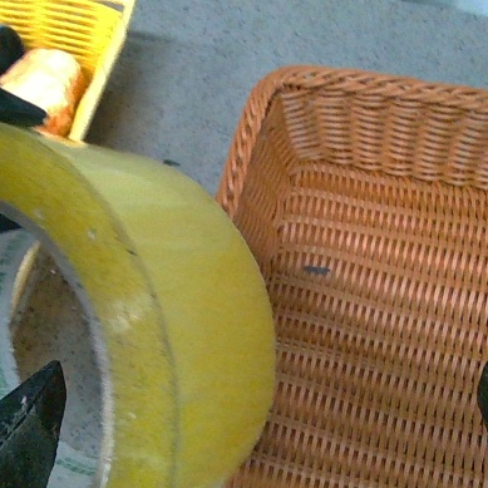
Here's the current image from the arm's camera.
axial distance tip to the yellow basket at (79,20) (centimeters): 33.5
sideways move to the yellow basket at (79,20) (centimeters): 11.5 left
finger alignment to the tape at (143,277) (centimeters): 2.2 left / 2.2 up
